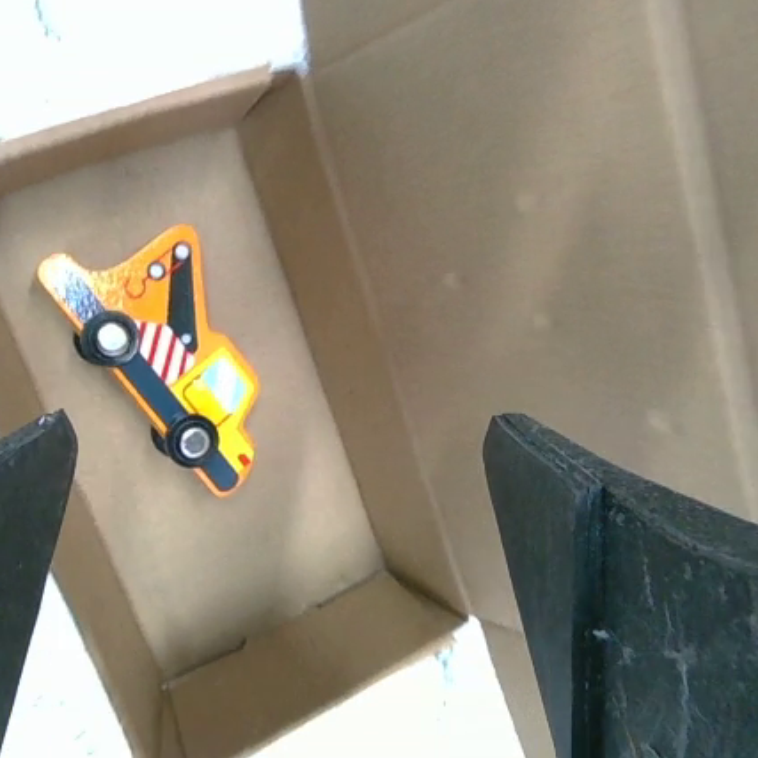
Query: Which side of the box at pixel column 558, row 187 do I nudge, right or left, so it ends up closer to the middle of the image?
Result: Right
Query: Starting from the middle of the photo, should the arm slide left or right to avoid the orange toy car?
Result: Right
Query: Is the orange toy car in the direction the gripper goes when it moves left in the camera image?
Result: Yes
